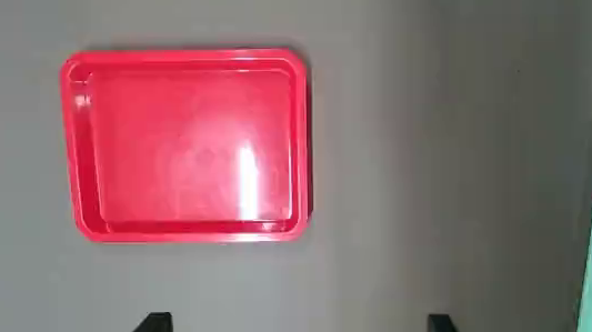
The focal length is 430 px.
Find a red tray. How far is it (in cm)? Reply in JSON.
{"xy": [186, 144], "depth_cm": 61.9}
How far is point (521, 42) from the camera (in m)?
0.596
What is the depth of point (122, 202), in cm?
63.4
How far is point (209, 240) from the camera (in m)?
0.614
